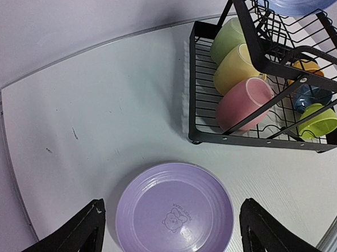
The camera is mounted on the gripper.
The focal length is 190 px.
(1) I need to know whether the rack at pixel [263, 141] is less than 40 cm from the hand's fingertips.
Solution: yes
